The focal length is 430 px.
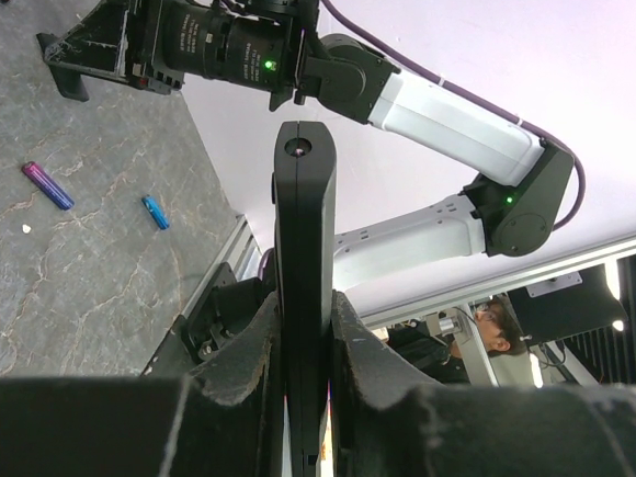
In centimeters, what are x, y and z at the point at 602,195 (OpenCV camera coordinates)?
(53.3, -8.0, 80.3)

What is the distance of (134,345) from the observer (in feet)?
1.220

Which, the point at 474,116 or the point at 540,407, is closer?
the point at 540,407

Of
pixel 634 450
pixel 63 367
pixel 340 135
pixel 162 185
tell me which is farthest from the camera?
pixel 340 135

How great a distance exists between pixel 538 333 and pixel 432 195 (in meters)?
0.435

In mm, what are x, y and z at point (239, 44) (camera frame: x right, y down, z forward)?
(-66, -163, 362)

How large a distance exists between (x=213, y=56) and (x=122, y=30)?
75 mm

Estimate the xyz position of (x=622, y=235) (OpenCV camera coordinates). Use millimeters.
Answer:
(590, -6, 830)

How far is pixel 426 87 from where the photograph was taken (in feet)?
1.285

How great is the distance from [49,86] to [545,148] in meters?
0.465

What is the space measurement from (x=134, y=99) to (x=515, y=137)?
43.8 centimetres

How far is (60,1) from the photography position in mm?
434

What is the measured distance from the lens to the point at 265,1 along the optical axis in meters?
0.343

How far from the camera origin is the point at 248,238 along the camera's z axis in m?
0.809

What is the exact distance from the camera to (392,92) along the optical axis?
385 millimetres

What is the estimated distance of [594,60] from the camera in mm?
719

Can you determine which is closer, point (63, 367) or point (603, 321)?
point (63, 367)

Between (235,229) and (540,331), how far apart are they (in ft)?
2.368

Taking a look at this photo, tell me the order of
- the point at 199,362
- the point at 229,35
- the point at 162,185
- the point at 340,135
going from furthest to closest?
the point at 340,135 > the point at 162,185 > the point at 199,362 > the point at 229,35

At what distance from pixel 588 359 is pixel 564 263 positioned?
3827 mm

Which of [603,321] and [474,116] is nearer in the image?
[474,116]

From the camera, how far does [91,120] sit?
421 mm

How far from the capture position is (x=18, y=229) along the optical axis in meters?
0.289
